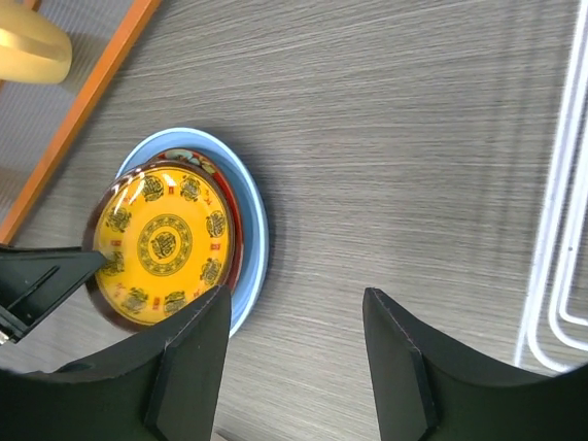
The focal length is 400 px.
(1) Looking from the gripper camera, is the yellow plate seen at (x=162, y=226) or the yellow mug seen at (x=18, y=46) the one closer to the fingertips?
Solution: The yellow plate.
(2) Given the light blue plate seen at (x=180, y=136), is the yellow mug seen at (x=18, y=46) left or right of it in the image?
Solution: Left.
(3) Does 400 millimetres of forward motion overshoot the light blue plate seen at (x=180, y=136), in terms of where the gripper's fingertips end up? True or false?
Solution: True.
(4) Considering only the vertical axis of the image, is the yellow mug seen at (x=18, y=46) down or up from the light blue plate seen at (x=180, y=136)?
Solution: Up.
